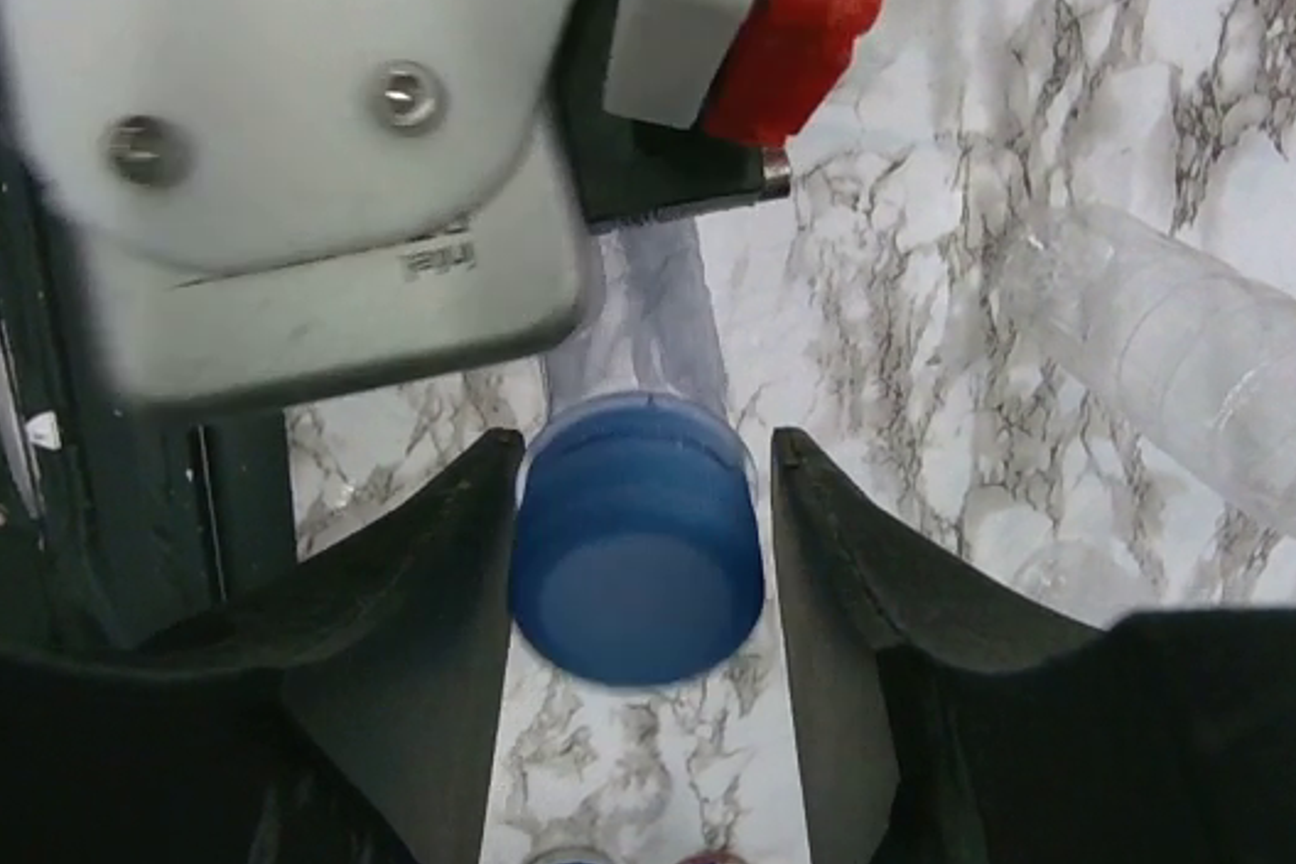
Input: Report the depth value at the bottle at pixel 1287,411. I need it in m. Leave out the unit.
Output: 0.27
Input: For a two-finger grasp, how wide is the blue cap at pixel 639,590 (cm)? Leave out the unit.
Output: 3
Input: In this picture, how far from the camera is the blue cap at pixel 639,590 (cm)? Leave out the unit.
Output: 12
